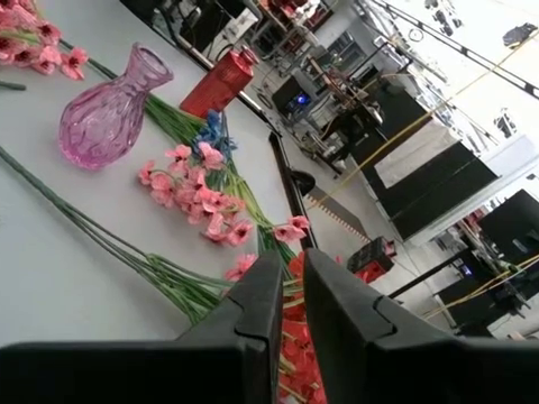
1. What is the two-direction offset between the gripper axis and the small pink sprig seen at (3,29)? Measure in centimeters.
left: 21.8 centimetres, then up: 8.6 centimetres
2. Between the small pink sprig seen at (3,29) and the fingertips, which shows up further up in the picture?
the small pink sprig seen at (3,29)
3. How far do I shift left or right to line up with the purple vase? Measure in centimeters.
left: 13.7 centimetres
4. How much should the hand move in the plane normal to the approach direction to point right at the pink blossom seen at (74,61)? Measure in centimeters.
left: 21.0 centimetres, then up: 6.4 centimetres
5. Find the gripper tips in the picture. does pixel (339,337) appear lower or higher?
lower
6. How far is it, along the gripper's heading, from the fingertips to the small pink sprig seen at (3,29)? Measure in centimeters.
22.6 centimetres
